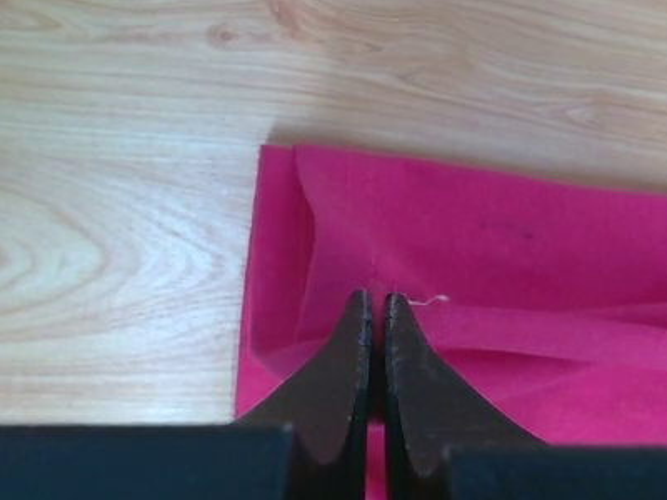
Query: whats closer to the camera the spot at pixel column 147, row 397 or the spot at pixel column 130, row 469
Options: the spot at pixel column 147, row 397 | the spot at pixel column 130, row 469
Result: the spot at pixel column 130, row 469
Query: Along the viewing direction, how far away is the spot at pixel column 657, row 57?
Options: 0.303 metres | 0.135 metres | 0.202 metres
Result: 0.202 metres
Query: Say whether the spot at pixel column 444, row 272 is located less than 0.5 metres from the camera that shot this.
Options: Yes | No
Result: Yes
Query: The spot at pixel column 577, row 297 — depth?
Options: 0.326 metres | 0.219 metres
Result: 0.219 metres
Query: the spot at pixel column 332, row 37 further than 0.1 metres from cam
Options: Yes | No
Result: Yes
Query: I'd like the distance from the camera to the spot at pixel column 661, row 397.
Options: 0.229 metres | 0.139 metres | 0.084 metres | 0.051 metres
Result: 0.229 metres
